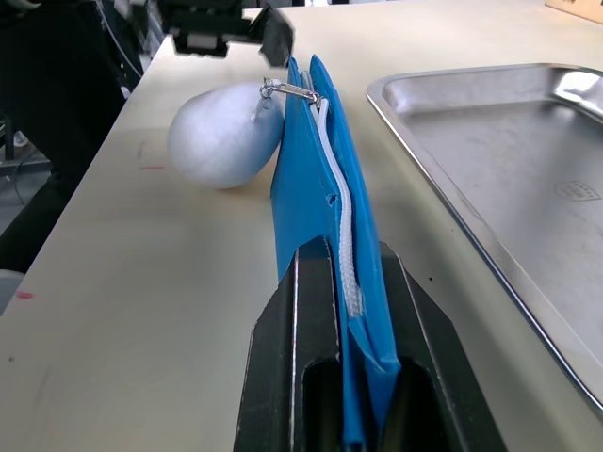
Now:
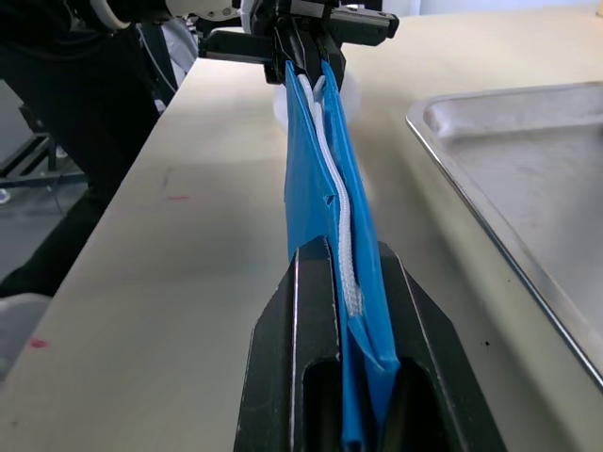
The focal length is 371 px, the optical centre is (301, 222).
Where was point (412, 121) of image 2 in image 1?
[372, 97]
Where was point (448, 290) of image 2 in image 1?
[402, 240]
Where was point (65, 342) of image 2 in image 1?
[51, 296]
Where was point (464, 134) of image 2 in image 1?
[419, 109]
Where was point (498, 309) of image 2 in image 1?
[444, 253]
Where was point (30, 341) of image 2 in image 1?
[16, 294]
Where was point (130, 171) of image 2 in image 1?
[103, 146]
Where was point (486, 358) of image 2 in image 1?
[433, 291]
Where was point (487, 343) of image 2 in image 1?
[434, 280]
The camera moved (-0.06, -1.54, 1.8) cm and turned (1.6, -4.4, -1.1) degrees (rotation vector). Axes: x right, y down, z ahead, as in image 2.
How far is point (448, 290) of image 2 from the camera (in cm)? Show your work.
Match in image 1: (402, 240)
Lens distortion: small
With the camera's turn undone = (402, 240) rotated by (-1.6, 4.4, 1.1) degrees = (433, 253)
Shift in y = 253 - 290 = -37 px
Pixels from centre = 253 - 222 = 31 px
Depth = (focal length * move down - pixels from centre * move ahead) / shift = (371 * (-1.54) - 31 * 1.8) / (-37) = (-571.34 - 55.8) / (-37) = -627.14 / (-37) = 16.9 cm
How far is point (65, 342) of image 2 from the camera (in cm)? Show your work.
Match in image 1: (51, 296)
Lens distortion: small
With the camera's turn undone = (51, 296) rotated by (-1.6, 4.4, 1.1) degrees = (88, 299)
Shift in y = 299 - 342 = -43 px
Pixels from centre = 299 - 222 = 77 px
Depth = (focal length * move down - pixels from centre * move ahead) / shift = (371 * (-1.54) - 77 * 1.8) / (-43) = (-571.34 - 138.6) / (-43) = -709.94 / (-43) = 16.5 cm
